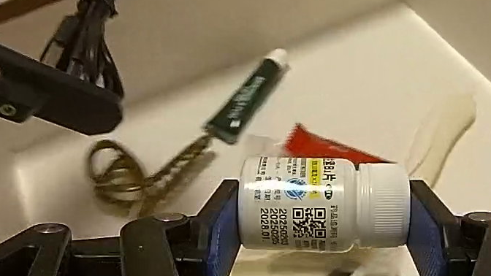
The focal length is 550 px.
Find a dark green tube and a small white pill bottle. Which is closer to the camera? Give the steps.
Dark green tube: pixel (245, 101), depth ≈ 35.1 cm
Small white pill bottle: pixel (322, 207), depth ≈ 11.8 cm
Compare the depths: 11.8 < 35.1
Closer: small white pill bottle
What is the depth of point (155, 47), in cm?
33.7
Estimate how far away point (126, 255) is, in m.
0.08
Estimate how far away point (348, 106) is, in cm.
35.6
